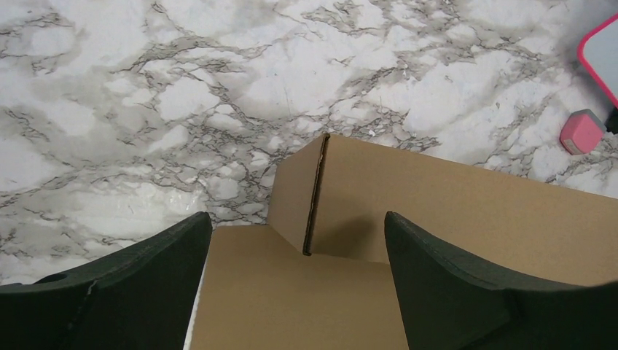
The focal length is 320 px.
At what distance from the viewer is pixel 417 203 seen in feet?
0.548

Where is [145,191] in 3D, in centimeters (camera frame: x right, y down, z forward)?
(-15.9, 1.2, 30.0)

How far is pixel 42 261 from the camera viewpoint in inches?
10.90

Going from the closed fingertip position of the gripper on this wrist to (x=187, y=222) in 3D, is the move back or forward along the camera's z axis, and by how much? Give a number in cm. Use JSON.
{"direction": "back", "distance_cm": 2.2}

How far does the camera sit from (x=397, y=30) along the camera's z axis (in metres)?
0.378

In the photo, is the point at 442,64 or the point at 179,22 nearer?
the point at 179,22

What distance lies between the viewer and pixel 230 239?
0.317m

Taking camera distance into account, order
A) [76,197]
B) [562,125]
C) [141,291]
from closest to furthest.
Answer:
[141,291]
[76,197]
[562,125]

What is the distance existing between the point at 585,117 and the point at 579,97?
4.6cm

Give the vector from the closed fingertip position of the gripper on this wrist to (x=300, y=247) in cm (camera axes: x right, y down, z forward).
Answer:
(0.2, 1.6, 1.0)

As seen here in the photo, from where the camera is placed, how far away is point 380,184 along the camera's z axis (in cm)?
16.3

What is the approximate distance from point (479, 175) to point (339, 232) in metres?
0.087

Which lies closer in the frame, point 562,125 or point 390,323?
point 390,323

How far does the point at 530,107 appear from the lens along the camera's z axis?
0.422 metres

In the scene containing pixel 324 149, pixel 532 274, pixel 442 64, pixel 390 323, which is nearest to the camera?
pixel 324 149

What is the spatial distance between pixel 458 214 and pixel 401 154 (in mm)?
47

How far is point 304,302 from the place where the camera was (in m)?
0.332

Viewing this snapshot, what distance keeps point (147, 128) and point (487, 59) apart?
415 mm

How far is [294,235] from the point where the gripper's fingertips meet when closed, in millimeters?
32

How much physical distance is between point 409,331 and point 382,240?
5.2 cm

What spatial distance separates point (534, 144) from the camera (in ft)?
1.380

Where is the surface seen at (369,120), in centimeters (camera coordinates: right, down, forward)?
(6.6, -6.6, 36.2)

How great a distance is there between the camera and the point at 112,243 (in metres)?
0.291

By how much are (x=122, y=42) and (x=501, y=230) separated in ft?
1.161

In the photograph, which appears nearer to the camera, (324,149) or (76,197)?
(324,149)

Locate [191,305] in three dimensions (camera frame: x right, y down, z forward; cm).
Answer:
(-4.8, 5.0, 12.5)

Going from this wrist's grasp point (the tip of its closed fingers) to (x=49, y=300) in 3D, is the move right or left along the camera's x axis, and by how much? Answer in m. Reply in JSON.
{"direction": "left", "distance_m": 0.040}
